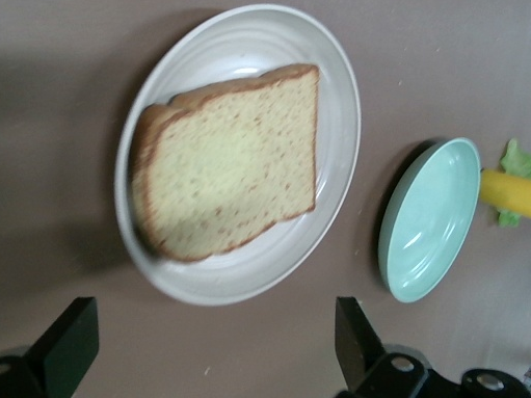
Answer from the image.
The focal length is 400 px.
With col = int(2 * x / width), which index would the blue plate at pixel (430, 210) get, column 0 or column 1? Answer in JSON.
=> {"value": "column 1"}
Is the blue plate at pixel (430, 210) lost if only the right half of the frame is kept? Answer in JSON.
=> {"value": "no"}
